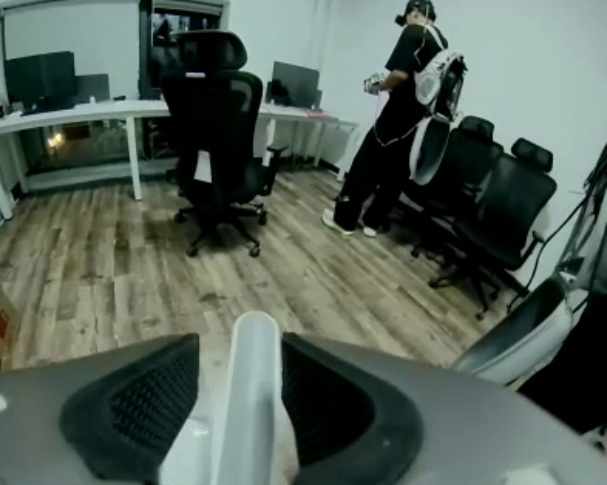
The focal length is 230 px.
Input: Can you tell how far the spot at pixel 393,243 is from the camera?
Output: 2.00 m
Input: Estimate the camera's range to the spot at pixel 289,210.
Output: 2.02 m
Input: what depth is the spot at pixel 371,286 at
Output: 1.50 m
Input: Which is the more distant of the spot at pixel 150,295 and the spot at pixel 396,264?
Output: The spot at pixel 396,264
